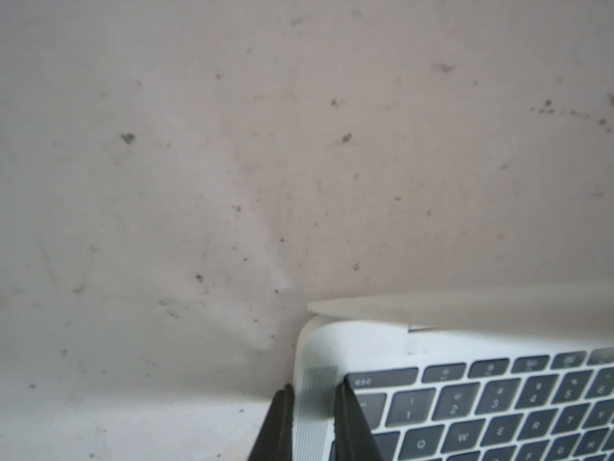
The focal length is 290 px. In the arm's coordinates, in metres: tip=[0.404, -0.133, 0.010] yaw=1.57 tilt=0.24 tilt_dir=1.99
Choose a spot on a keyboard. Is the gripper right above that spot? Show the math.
Keyboard: at (542, 430)
Where the gripper would land: (312, 405)
Offset right in the image ~ 0.104 m
Offset up in the image ~ -0.039 m
Image right, in the arm's axes = (cos(yaw), sin(yaw)) = (cos(1.57), sin(1.57)) = (0.001, 1.000)
Image up, in the arm's axes = (-sin(yaw), cos(yaw)) = (-1.000, 0.001)
Move = offset right * image right + offset up * image up = 0.104 * (0.001, 1.000) + (-0.039) * (-1.000, 0.001) = (0.039, 0.104) m
Target = tip + move = (0.404, -0.133) + (0.039, 0.104) = (0.443, -0.029) m
Distance to move = sqrt(0.039**2 + 0.104**2) = 0.111 m
Lined up (within 0.02 m)? 0.111 >= 0.02, so no
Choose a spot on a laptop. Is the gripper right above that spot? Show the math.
Laptop: at (545, 395)
Where the gripper would land: (312, 405)
Offset right in the image ~ 0.096 m
Offset up in the image ~ -0.017 m (measured in the arm's xy plane; from this camera angle, the point appears above the landing spot)
Image right, in the arm's axes = (cos(yaw), sin(yaw)) = (cos(1.57), sin(1.57)) = (0.001, 1.000)
Image up, in the arm's axes = (-sin(yaw), cos(yaw)) = (-1.000, 0.001)
Move = offset right * image right + offset up * image up = 0.096 * (0.001, 1.000) + (-0.017) * (-1.000, 0.001) = (0.017, 0.096) m
Target = tip + move = (0.404, -0.133) + (0.017, 0.096) = (0.421, -0.037) m
Distance to move = sqrt(0.017**2 + 0.096**2) = 0.097 m
Lined up (within 0.02 m)? 0.097 >= 0.02, so no
